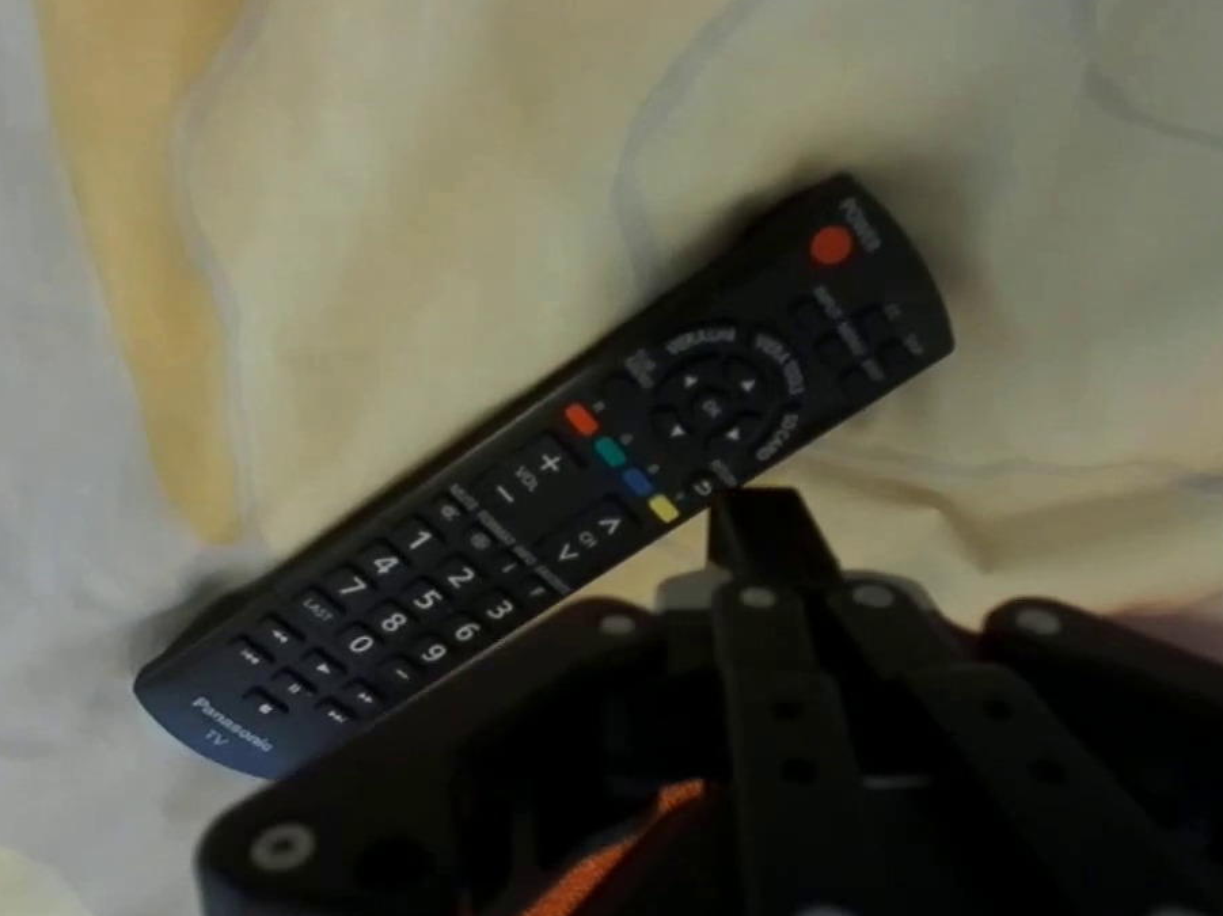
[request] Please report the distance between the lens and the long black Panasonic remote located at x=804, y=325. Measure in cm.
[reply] 20.5 cm
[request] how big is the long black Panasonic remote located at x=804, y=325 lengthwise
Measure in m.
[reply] 0.210 m
